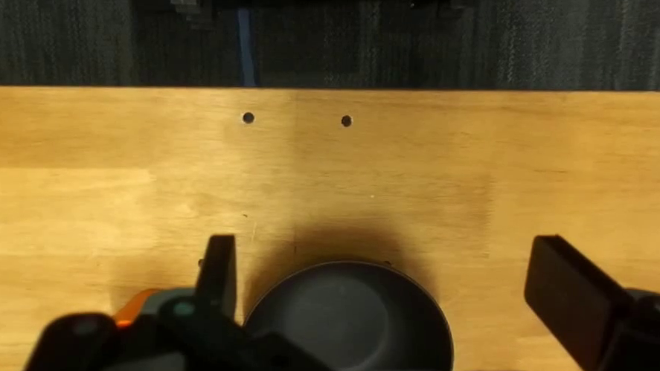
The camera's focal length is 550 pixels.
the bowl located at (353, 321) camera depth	19 inches
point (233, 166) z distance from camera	18 inches
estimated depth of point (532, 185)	19 inches
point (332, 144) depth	18 inches
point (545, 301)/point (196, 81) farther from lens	point (196, 81)
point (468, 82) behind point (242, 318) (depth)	29 inches
